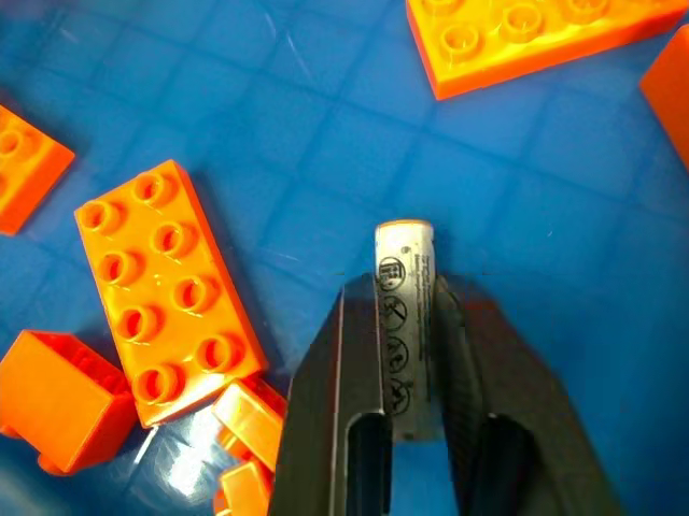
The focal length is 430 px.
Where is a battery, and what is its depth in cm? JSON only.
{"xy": [405, 255], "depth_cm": 9.6}
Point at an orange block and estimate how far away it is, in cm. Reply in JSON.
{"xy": [68, 402], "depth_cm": 9.9}
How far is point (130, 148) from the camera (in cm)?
13.0
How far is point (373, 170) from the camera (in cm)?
11.6
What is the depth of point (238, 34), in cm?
13.5
